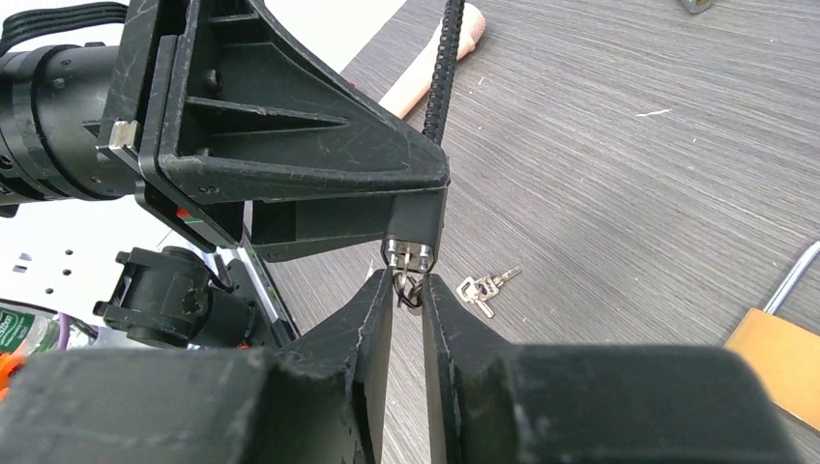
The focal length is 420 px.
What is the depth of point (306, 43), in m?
0.650
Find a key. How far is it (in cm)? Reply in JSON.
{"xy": [490, 282], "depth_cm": 35.0}
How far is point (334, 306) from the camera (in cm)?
43.2
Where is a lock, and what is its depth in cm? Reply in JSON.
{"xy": [776, 345], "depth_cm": 23.2}
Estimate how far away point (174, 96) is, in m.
0.119
